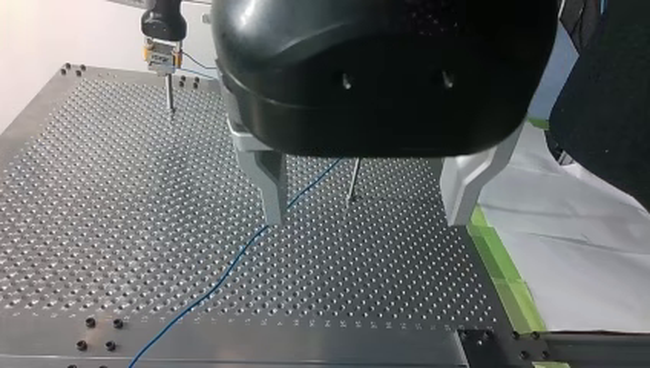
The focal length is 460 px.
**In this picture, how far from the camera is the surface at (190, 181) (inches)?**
30.3

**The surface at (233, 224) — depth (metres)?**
0.703

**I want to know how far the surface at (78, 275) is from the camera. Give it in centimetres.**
58.8

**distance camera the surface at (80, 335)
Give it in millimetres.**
523

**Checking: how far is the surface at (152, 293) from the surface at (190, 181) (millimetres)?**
237

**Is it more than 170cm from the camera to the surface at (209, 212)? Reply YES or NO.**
NO

